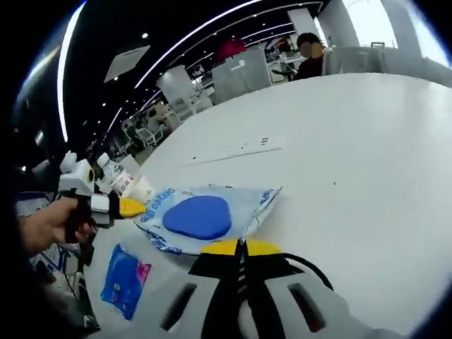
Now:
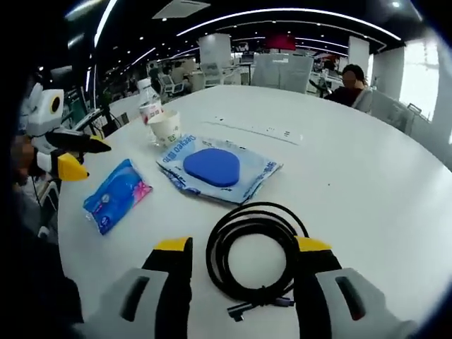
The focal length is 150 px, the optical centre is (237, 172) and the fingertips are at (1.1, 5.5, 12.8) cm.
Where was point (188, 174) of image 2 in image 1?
[169, 231]
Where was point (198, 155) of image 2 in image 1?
[178, 207]
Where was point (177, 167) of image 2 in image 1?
[156, 226]
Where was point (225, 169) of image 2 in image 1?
[212, 217]
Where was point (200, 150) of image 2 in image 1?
[180, 201]
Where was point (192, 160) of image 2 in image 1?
[172, 215]
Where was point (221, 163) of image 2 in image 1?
[206, 212]
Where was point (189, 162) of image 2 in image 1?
[169, 218]
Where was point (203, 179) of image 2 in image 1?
[188, 234]
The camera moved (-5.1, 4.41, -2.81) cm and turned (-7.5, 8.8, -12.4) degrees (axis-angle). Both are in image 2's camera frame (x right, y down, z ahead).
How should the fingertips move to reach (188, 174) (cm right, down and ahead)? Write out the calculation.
Same point in image 1: (169, 231)
Lens distortion: too large to triangulate
Depth by eye ≈ 25.4 cm
Right of the camera ≈ -8.7 cm
Down from the camera ≈ 0.3 cm
From the fingertips = (right, down, depth) - fingertips = (-8.7, 0.3, 25.4) - (1.1, 5.5, 12.8) = (-9.8, -5.2, 12.6) cm
If I closed now, would that point be between the fingertips? no
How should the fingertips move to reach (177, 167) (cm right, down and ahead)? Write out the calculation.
Same point in image 1: (156, 226)
Lens distortion: too large to triangulate
Depth by eye ≈ 26.9 cm
Right of the camera ≈ -11.4 cm
Down from the camera ≈ -0.9 cm
From the fingertips = (right, down, depth) - fingertips = (-11.4, -0.9, 26.9) - (1.1, 5.5, 12.8) = (-12.5, -6.4, 14.1) cm
If I closed now, would that point be between the fingertips? no
